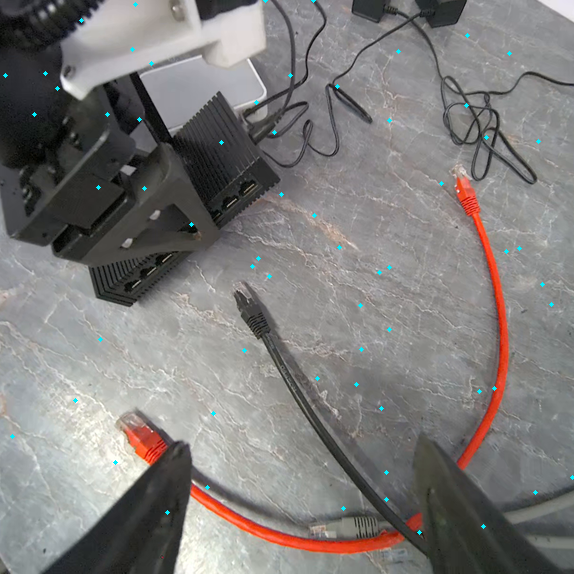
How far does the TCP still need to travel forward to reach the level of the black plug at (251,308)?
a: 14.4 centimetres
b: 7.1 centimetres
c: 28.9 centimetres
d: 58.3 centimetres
a

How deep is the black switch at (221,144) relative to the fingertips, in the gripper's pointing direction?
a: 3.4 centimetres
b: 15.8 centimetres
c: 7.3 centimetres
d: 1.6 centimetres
b

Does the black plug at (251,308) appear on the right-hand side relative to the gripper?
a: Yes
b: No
b

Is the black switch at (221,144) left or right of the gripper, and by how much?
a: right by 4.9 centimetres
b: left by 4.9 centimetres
b

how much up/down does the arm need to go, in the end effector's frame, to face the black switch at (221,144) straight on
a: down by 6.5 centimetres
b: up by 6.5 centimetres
b

